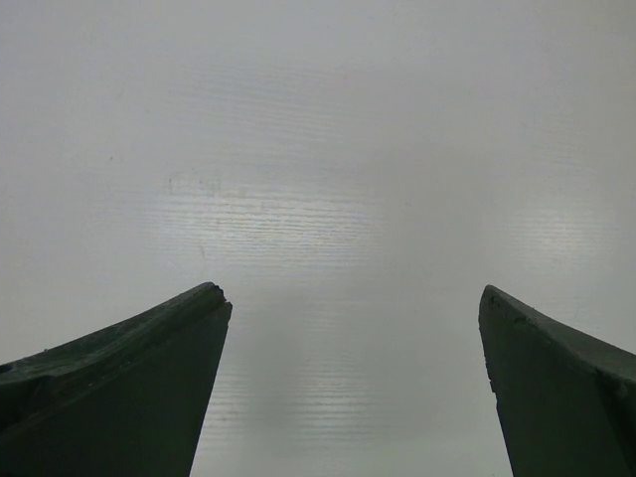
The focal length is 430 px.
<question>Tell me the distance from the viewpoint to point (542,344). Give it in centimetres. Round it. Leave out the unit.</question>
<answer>9</answer>
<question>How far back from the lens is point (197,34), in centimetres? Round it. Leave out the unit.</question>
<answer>30</answer>
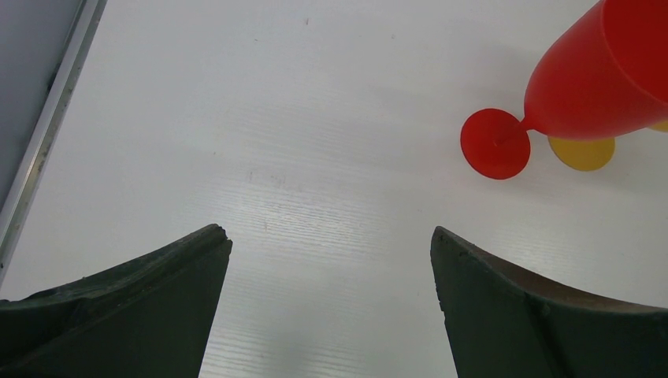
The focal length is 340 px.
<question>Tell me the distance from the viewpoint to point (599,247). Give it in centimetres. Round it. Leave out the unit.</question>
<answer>34</answer>
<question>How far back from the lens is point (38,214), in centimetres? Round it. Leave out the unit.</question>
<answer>30</answer>
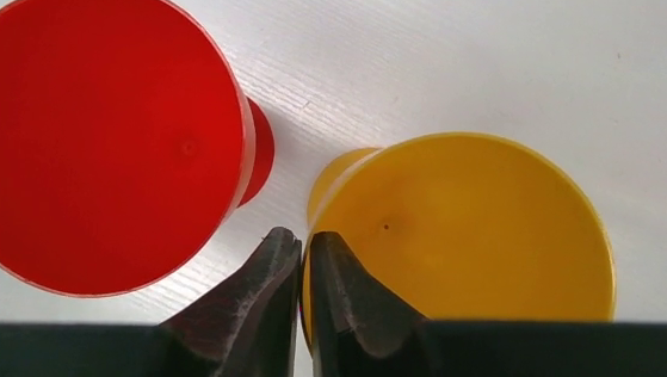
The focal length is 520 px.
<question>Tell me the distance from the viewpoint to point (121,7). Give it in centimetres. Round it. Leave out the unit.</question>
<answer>14</answer>
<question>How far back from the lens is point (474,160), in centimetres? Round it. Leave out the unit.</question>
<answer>15</answer>
